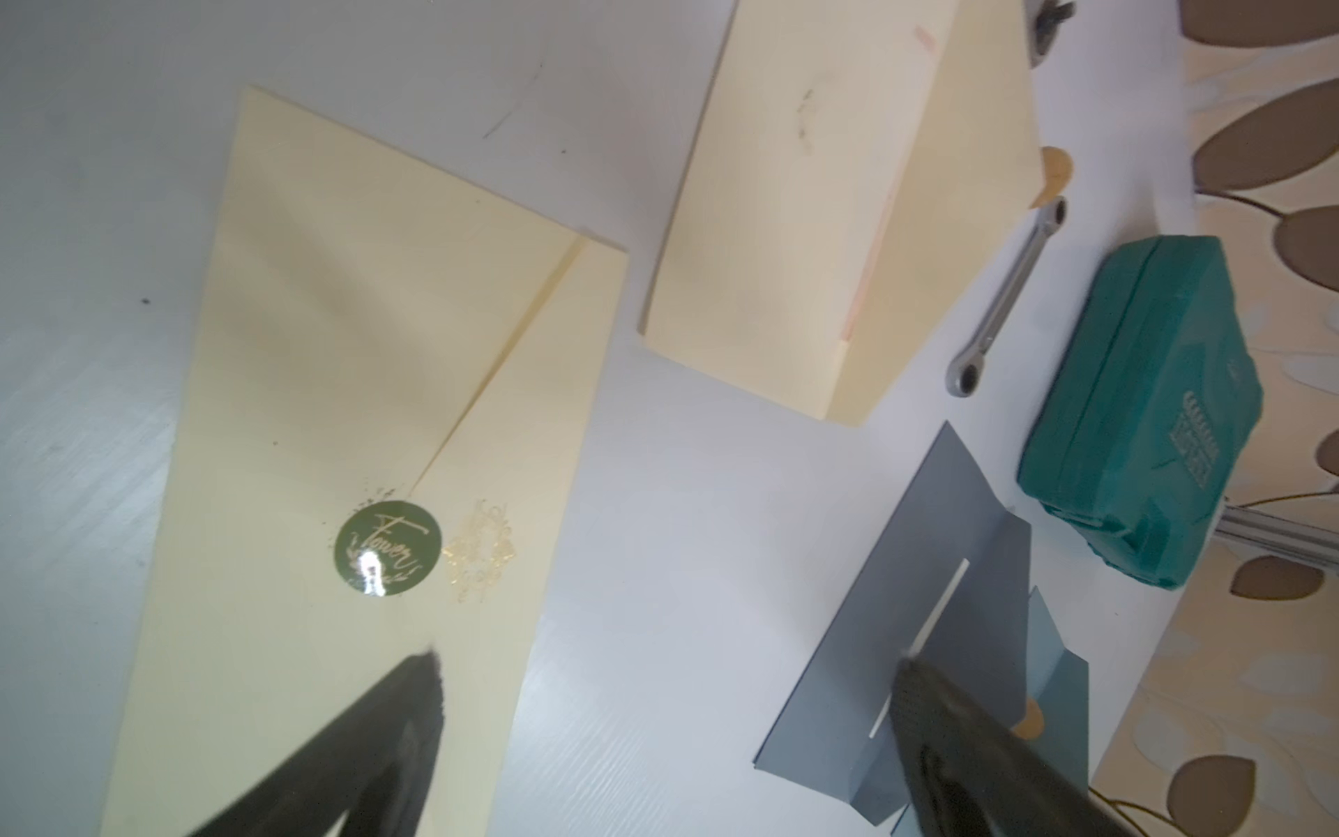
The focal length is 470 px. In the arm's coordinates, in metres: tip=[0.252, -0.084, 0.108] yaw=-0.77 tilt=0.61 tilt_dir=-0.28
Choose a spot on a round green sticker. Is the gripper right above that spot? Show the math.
Round green sticker: pixel (388, 547)
Where the gripper would land: (534, 516)
Error right in the image ≈ -0.047 m
Error up in the image ≈ -0.001 m
Image right, in the arm's axes = (cos(yaw), sin(yaw)) = (cos(-0.77), sin(-0.77)) = (0.718, -0.696)
Image up, in the arm's axes = (-sin(yaw), cos(yaw)) = (0.696, 0.718)
Move = error right × image right + error up × image up = -0.047 × (0.718, -0.696) + (-0.001) × (0.696, 0.718) = (-0.034, 0.032) m
Target = tip + move = (0.252, -0.084) + (-0.034, 0.032) = (0.218, -0.052) m
Length of the move = √((-0.034)² + 0.032²) = 0.047 m
Lined up (within 0.02 m)? 0.047 ≥ 0.02, so no
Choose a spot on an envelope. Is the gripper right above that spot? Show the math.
Envelope: pixel (406, 312)
Where the gripper would land: (534, 516)
Error right in the image ≈ -0.034 m
Error up in the image ≈ 0.070 m
Image right, in the arm's axes = (cos(yaw), sin(yaw)) = (cos(-0.77), sin(-0.77)) = (0.718, -0.696)
Image up, in the arm's axes = (-sin(yaw), cos(yaw)) = (0.696, 0.718)
Move = error right × image right + error up × image up = -0.034 × (0.718, -0.696) + 0.070 × (0.696, 0.718) = (0.024, 0.074) m
Target = tip + move = (0.252, -0.084) + (0.024, 0.074) = (0.276, -0.010) m
Length of the move = √(0.024² + 0.074²) = 0.078 m
Lined up (within 0.02 m)? 0.078 ≥ 0.02, so no
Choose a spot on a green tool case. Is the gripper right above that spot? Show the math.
Green tool case: pixel (1151, 413)
Where the gripper would land: (534, 516)
Error right in the image ≈ 0.379 m
Error up in the image ≈ 0.008 m
Image right, in the arm's axes = (cos(yaw), sin(yaw)) = (cos(-0.77), sin(-0.77)) = (0.718, -0.696)
Image up, in the arm's axes = (-sin(yaw), cos(yaw)) = (0.696, 0.718)
Move = error right × image right + error up × image up = 0.379 × (0.718, -0.696) + 0.008 × (0.696, 0.718) = (0.278, -0.258) m
Target = tip + move = (0.252, -0.084) + (0.278, -0.258) = (0.530, -0.342) m
Length of the move = √(0.278² + (-0.258)²) = 0.379 m
Lined up (within 0.02 m)? 0.379 ≥ 0.02, so no
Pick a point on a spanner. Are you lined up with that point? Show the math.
Spanner: pixel (969, 364)
Where the gripper would land: (534, 516)
Error right in the image ≈ 0.254 m
Error up in the image ≈ 0.041 m
Image right, in the arm's axes = (cos(yaw), sin(yaw)) = (cos(-0.77), sin(-0.77)) = (0.718, -0.696)
Image up, in the arm's axes = (-sin(yaw), cos(yaw)) = (0.696, 0.718)
Move = error right × image right + error up × image up = 0.254 × (0.718, -0.696) + 0.041 × (0.696, 0.718) = (0.211, -0.147) m
Target = tip + move = (0.252, -0.084) + (0.211, -0.147) = (0.463, -0.231) m
Length of the move = √(0.211² + (-0.147)²) = 0.257 m
Lined up (within 0.02 m)? 0.257 ≥ 0.02, so no
